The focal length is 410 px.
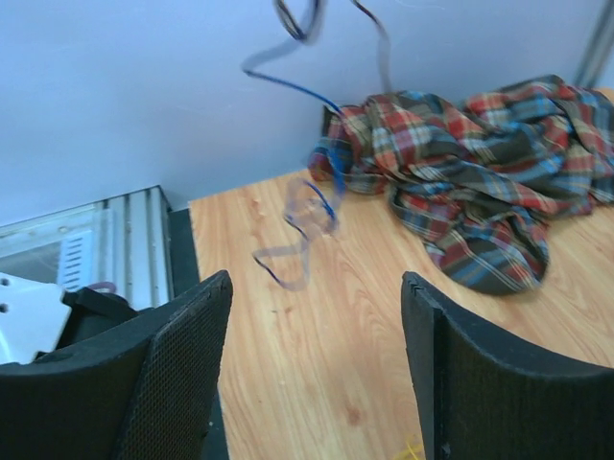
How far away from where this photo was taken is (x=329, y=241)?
51.1 cm

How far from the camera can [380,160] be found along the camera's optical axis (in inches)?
19.24

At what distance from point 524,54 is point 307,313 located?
0.524m

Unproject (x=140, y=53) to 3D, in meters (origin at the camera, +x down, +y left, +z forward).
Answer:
(-0.202, 0.188, 0.478)

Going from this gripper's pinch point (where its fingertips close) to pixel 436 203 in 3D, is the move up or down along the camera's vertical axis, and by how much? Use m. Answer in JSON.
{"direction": "up", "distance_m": 0.050}

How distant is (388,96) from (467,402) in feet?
1.673

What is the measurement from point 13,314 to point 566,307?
47.9cm

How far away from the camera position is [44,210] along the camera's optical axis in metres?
0.591

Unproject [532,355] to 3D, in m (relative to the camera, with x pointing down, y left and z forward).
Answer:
(0.023, -0.042, 0.073)

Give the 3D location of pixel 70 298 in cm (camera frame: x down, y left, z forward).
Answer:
(4.8, 16.4, 29.7)

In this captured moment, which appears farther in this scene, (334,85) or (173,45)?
(334,85)

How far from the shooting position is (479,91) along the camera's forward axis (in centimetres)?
64.4

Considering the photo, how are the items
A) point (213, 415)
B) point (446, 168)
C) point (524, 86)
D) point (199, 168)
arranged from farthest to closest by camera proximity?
1. point (199, 168)
2. point (524, 86)
3. point (446, 168)
4. point (213, 415)

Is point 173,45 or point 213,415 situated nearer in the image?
point 213,415

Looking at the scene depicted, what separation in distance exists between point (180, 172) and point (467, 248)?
40.6 centimetres

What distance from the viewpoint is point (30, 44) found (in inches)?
17.54

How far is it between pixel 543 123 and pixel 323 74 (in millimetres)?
287

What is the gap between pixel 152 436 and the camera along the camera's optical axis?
8.5cm

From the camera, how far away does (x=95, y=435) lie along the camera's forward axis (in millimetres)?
66

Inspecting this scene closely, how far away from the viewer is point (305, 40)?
0.515 meters

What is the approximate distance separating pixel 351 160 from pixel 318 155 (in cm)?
4.3

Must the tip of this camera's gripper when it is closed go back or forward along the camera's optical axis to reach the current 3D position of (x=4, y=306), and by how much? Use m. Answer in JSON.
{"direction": "forward", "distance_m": 0.118}

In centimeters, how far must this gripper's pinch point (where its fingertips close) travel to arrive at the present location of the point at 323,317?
30.5

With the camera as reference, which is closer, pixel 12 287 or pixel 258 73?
pixel 12 287

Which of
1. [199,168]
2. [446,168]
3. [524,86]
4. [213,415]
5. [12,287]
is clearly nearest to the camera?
[12,287]

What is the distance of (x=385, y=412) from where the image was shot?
374 millimetres

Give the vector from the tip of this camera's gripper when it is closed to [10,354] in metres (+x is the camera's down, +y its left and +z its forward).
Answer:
(0.056, 0.182, 0.109)
